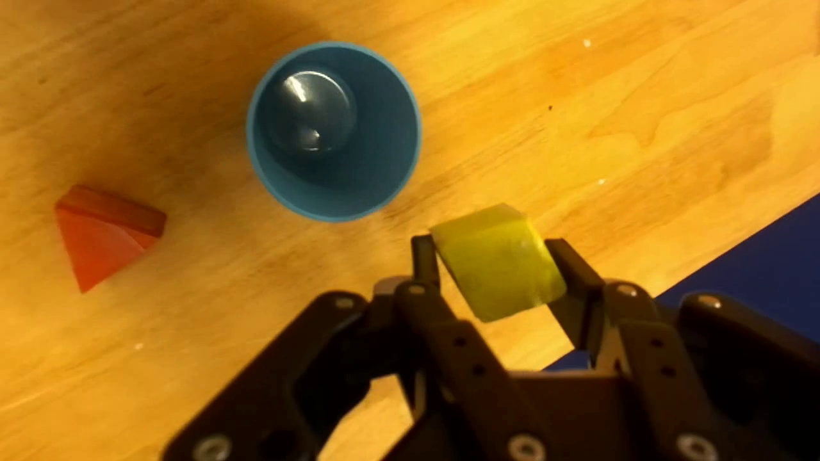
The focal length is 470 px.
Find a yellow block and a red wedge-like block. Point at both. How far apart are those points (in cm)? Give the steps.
Yellow block: at (503, 265), depth ~ 15.0 cm
Red wedge-like block: at (106, 237), depth ~ 22.5 cm
Offset in the image plane ~ 17.5 cm
Depth offset = 22.5 - 15.0 = 7.5 cm
Straight-line distance = sqrt(offset in the image plane**2 + depth offset**2) = sqrt(17.5**2 + 7.5**2) = 19.0 cm
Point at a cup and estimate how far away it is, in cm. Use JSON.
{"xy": [388, 134], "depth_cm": 23.8}
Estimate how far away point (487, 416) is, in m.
0.074
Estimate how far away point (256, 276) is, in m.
0.285
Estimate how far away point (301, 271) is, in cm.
29.4
